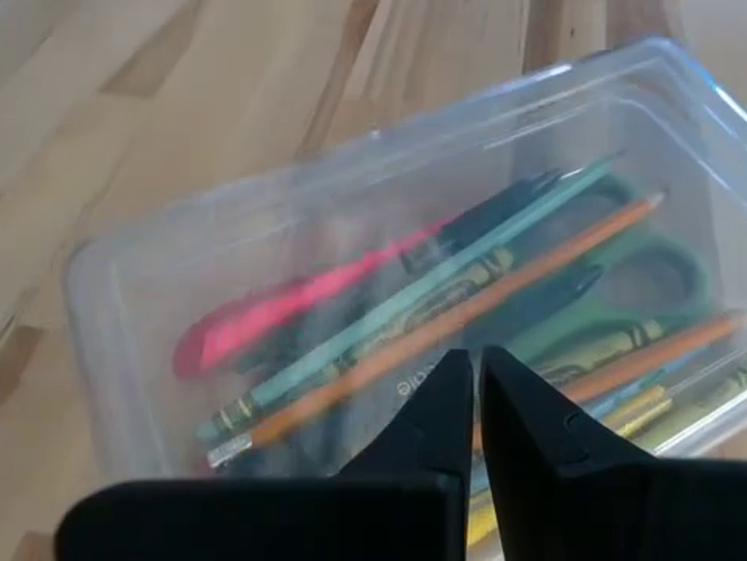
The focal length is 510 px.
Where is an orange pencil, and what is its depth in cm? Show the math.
Position in the image: (450, 321)
Edges: (253, 439), (662, 194)
Span in pixels = √((662 - 253)² + (439 - 194)²) = 477 px
Physical span ≈ 18.9 cm
Depth = focal length · physical span / span in pixels = 510 · 18.9 / 477 = 20.2 cm
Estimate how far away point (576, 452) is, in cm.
6.1
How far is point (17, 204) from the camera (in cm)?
21.5
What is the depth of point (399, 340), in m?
0.183
